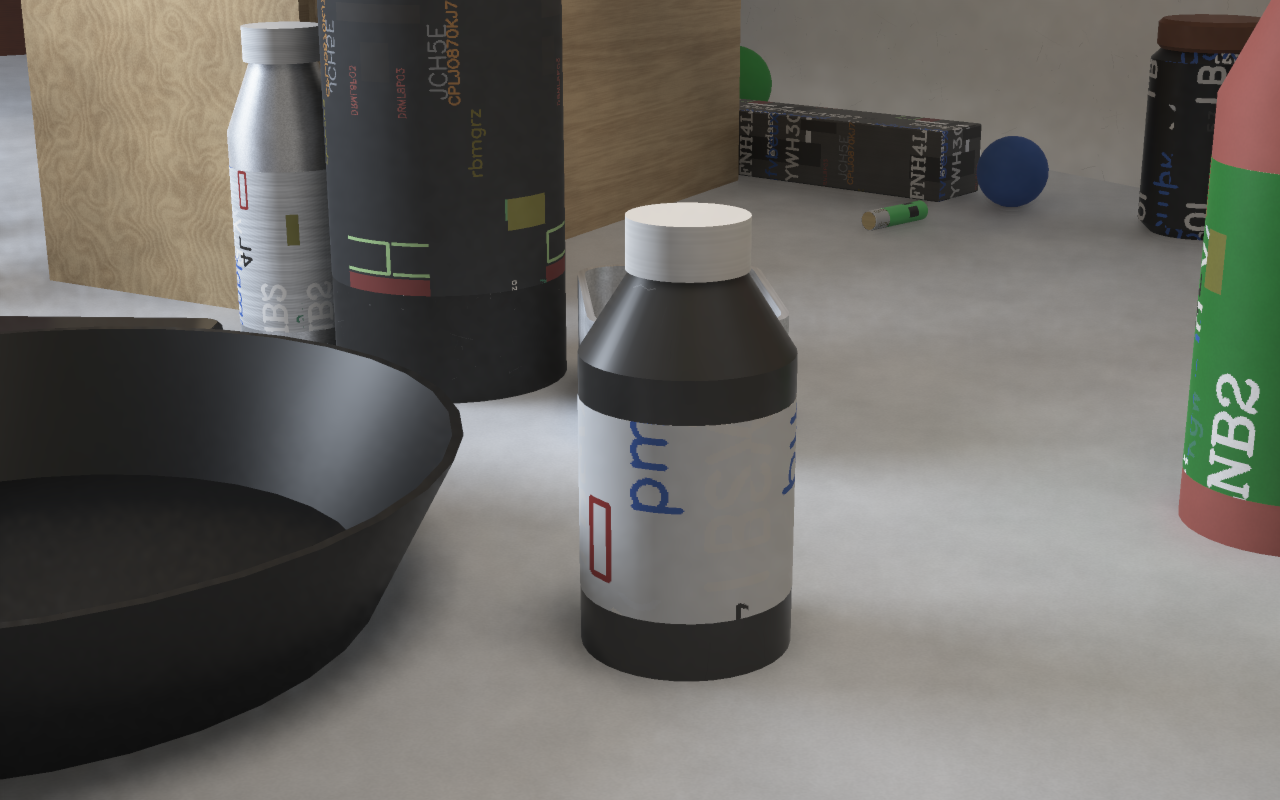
Checking the ball at (x=1012, y=171) against the bottle at (x=281, y=185), the farther from the camera turns out to be the ball.
The camera is separated from pixel (x=1267, y=54) by forty-seven centimetres.
Subtracting the depth of pixel (x=341, y=265) from that of the battery at (x=894, y=215) gives twenty-nine centimetres.
The actual distance between the bottle at (x=281, y=185) and pixel (x=449, y=371) is close to ten centimetres.
Ranking pixel (x=690, y=360) and pixel (x=449, y=371) by depth, the farther comes out as pixel (x=449, y=371).
The range from the camera to the box at (x=859, y=150) is one hundred three centimetres.
Seen from the camera, of pixel (x=427, y=7) and pixel (x=1192, y=134) the further one is pixel (x=1192, y=134).
From where the picture was taken, pixel (x=263, y=291) is about sixty-seven centimetres away.
